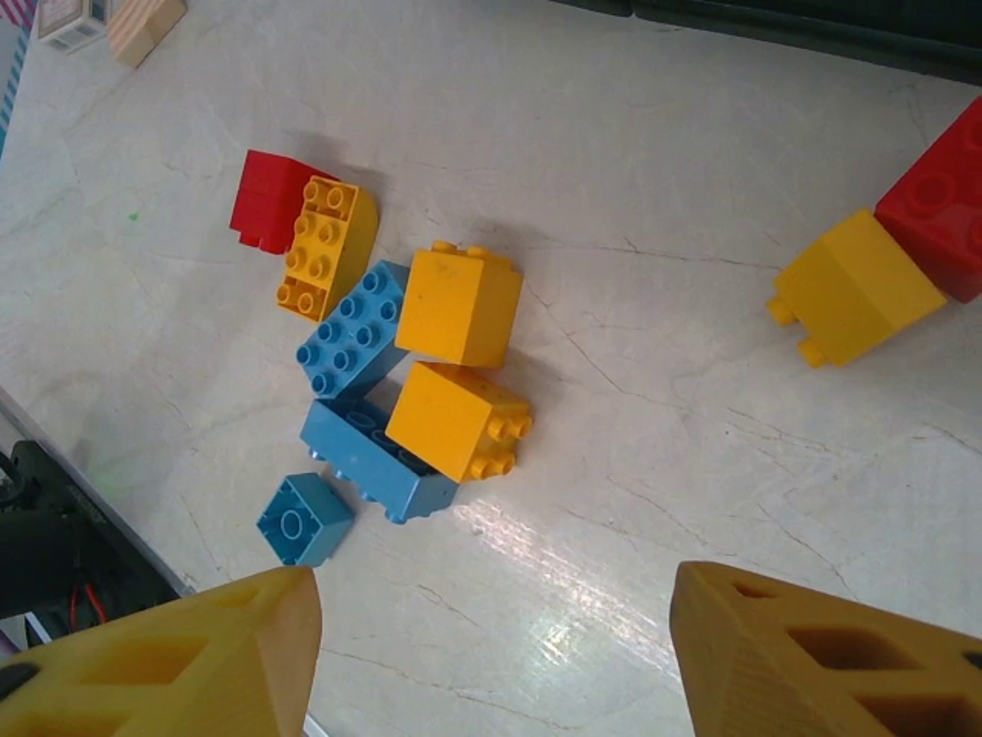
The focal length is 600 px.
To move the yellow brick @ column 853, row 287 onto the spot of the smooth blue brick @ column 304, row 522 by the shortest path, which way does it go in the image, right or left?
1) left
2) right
1) left
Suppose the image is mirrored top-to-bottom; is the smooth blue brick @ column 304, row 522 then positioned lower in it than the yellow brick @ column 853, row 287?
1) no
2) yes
1) no
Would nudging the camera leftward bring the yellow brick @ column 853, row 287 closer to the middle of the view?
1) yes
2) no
2) no
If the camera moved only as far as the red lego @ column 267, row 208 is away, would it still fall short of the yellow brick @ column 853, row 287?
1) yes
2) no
2) no
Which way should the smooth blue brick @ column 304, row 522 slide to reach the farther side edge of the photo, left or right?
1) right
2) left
1) right
